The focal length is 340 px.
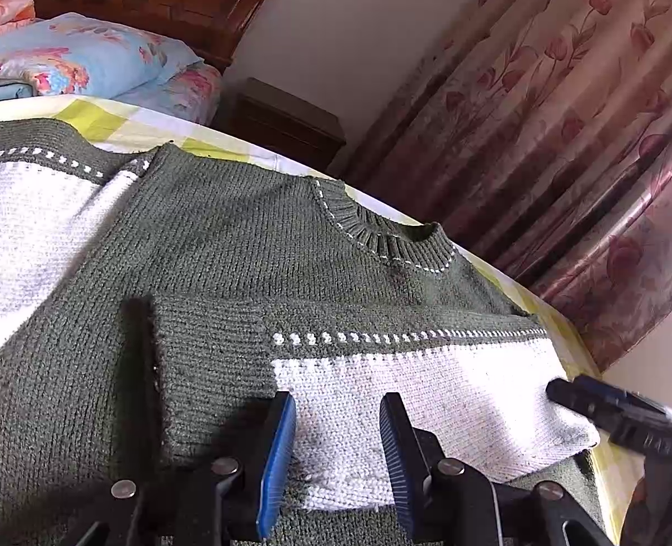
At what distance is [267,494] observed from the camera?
0.065 metres

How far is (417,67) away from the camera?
51.92 inches

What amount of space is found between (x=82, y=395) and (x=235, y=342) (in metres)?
0.060

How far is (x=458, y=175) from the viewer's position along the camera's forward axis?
0.893 meters

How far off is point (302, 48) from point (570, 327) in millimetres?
1434

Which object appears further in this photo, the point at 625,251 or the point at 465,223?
the point at 465,223

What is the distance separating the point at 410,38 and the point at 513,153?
3.007ft

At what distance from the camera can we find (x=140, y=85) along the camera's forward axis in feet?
2.343

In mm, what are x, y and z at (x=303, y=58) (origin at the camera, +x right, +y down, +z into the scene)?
(-143, -955, 1291)

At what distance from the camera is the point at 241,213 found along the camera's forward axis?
0.184 meters

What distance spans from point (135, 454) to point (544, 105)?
0.942 m

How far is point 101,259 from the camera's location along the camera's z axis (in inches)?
4.20

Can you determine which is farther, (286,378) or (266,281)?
(266,281)

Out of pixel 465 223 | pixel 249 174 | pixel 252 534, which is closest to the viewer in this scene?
pixel 252 534

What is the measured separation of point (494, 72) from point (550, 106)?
317mm

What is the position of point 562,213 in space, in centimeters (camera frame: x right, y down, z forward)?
(42.5, -12.4, 53.5)

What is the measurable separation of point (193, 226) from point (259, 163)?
13.4 cm

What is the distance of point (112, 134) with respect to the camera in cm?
19.8

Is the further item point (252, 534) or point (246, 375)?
point (246, 375)

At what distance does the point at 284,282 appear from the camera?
0.169 meters

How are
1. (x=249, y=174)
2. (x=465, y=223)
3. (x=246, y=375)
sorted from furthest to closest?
(x=465, y=223), (x=249, y=174), (x=246, y=375)

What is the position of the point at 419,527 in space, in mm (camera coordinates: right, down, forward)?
(19, 56, 59)

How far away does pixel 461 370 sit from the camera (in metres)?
0.181
